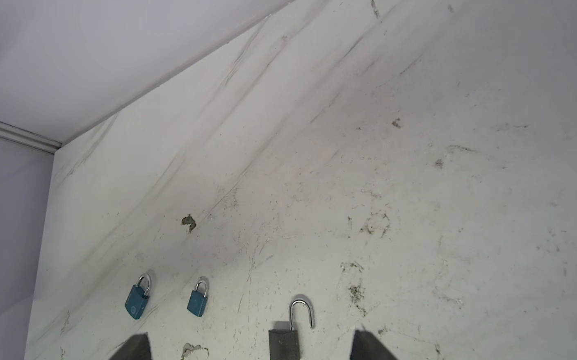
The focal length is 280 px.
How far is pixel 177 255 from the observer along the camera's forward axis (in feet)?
1.308

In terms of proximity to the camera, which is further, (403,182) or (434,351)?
(403,182)

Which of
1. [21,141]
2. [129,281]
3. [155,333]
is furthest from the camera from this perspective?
[21,141]

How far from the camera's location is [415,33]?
32.6cm

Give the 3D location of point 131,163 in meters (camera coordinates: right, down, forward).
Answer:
(-0.312, -0.032, 0.508)

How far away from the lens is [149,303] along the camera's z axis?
1.317 ft

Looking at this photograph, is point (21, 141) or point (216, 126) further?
point (21, 141)

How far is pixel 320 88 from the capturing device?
14.21 inches

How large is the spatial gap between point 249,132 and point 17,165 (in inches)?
27.73

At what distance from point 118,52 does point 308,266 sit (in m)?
0.486

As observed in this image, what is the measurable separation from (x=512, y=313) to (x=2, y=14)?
2.364ft

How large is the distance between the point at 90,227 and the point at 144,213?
17.9 cm

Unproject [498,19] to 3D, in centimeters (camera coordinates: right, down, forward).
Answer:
(19.1, -14.0, 29.5)

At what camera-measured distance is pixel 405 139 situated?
0.993ft

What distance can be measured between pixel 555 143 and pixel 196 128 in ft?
1.362

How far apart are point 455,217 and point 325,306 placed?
5.69 inches

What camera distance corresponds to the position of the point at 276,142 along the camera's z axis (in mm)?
370

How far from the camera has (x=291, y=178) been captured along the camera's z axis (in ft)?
1.139

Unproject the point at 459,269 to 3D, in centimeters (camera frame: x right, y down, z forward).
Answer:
(14.3, 7.2, 25.8)

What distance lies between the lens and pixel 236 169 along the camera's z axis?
1.274 ft

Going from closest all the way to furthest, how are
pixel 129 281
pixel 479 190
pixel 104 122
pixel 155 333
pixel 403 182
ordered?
1. pixel 479 190
2. pixel 403 182
3. pixel 155 333
4. pixel 129 281
5. pixel 104 122

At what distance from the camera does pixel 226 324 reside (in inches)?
13.22
